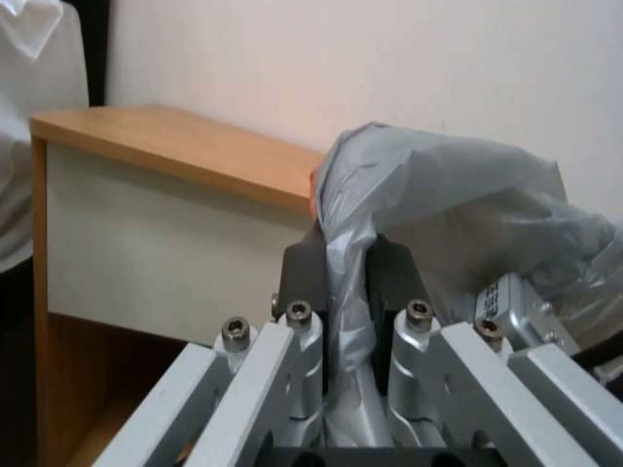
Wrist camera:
the garbage bag at (442, 187) distance to camera = 0.13 metres
the point at (35, 274) z-depth = 0.34 metres
larger camera distance the point at (607, 109) or the point at (477, 157) = the point at (607, 109)
measured depth of the point at (148, 43) = 0.59 metres
est. distance the garbage bag at (442, 187) to the point at (369, 43) = 0.56 metres
lens-to-point at (452, 168) distance = 0.13 metres
camera-to-point at (240, 182) distance = 0.31 metres
viewer distance to the point at (369, 43) = 0.62 metres
